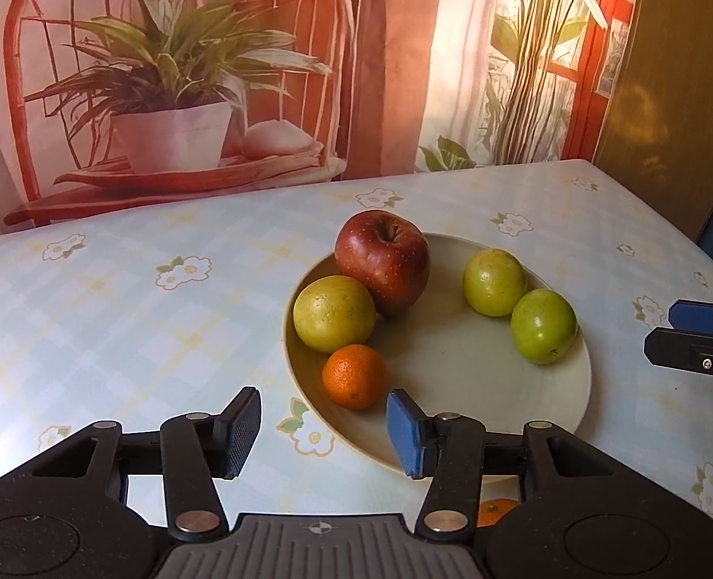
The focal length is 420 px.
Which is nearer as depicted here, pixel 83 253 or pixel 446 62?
pixel 83 253

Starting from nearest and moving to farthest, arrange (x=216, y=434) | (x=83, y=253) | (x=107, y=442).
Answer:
(x=107, y=442)
(x=216, y=434)
(x=83, y=253)

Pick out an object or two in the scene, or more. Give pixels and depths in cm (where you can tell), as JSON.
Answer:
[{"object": "pale round plate", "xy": [448, 367], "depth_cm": 25.7}, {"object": "table", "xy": [105, 311], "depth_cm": 26.8}, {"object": "red apple", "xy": [382, 259], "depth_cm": 25.1}, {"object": "yellow wall", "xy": [696, 85]}, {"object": "printed backdrop curtain", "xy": [161, 57], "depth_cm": 36.7}, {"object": "small orange", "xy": [355, 376], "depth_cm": 21.2}]

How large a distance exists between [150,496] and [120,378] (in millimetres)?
84

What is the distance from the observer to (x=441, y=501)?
0.220 feet

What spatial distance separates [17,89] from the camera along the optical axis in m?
0.314

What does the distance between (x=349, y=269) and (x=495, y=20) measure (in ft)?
1.493

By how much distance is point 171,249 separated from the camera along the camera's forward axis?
1.073ft

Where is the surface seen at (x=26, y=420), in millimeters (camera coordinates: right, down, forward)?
(-203, 82, 194)

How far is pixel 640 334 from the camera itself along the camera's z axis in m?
0.298

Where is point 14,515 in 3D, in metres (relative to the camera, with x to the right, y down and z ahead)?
(-0.056, 0.038, 0.045)

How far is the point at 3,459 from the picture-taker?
0.560ft

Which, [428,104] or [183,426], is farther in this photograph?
[428,104]

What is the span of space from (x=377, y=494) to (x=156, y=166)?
43.4 centimetres

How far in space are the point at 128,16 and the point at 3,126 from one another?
0.198 meters

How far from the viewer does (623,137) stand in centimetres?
63.7

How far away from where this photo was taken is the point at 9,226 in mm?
408

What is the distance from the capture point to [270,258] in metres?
0.328
